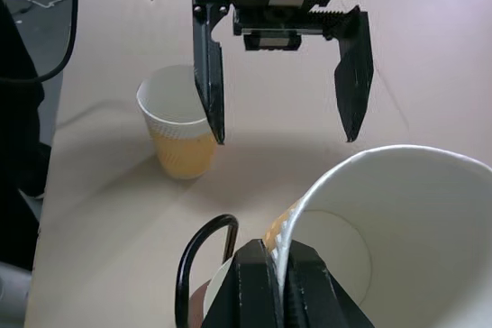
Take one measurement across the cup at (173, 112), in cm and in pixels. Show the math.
Physical span ≈ 10.0 cm
Endpoints: (160, 69), (194, 177)
Apparent span = √((194 - 160)² + (177 - 69)²) = 113 px
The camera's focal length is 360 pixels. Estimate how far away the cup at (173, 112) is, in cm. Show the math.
Depth = focal length · physical span / apparent span = 360 · 10.0 / 113 = 31.9 cm
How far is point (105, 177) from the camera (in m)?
0.343
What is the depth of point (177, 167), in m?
0.330
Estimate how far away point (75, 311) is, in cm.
27.9
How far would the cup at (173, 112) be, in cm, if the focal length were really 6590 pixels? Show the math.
Depth = focal length · physical span / apparent span = 6590 · 10.0 / 113 = 583.2 cm
